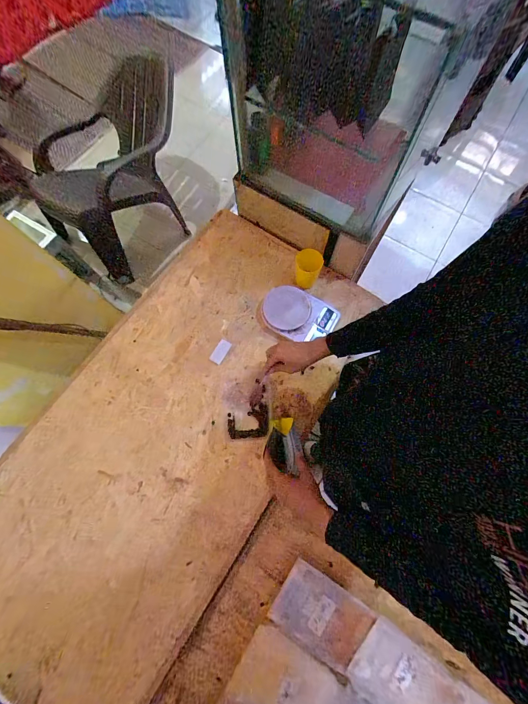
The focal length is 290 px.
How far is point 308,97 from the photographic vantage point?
0.56 metres

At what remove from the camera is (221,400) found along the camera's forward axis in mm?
754

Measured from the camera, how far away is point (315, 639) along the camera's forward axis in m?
0.58

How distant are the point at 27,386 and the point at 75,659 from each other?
37.69 inches

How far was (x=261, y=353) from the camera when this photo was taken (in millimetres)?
775

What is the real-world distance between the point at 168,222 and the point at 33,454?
1313mm

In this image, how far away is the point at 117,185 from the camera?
4.608 ft

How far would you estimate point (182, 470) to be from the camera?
28.00 inches

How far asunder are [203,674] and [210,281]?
873mm

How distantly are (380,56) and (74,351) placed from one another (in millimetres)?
1368

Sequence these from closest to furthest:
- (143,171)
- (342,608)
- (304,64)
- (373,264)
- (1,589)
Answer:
(304,64)
(342,608)
(1,589)
(143,171)
(373,264)

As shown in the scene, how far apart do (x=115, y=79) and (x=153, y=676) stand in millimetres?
2164

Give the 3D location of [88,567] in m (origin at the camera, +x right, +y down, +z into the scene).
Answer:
(-0.381, 0.467, 0.671)

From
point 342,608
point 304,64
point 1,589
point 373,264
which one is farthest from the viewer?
point 373,264

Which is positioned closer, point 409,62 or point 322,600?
point 409,62

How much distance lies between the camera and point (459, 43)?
545mm

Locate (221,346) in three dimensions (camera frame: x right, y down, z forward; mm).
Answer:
(-109, -17, 782)

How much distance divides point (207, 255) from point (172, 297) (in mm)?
161

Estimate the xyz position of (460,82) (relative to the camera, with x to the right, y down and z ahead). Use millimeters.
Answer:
(445, -610, 635)

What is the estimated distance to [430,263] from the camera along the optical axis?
5.639 feet

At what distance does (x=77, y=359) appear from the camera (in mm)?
1304
